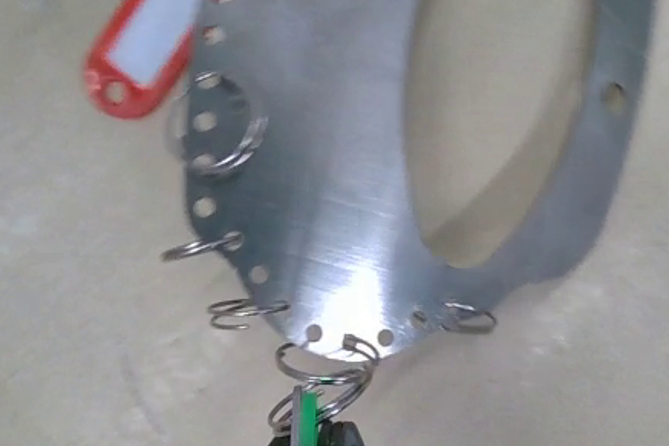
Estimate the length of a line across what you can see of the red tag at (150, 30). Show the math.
Physical size: about 2.2 cm
Edge pixels: (117, 9), (188, 56)
Apparent size = sqrt((188 - 117)^2 + (56 - 9)^2) = 85 px
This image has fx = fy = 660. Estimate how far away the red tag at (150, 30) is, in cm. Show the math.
Distance = focal length * physical size / apparent size = 660 * 2.2 / 85 = 17.1 cm
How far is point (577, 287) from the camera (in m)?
0.200
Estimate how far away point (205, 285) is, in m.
0.194
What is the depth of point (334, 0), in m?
0.175
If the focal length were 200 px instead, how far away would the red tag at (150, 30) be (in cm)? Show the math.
Distance = focal length * physical size / apparent size = 200 * 2.2 / 85 = 5.2 cm
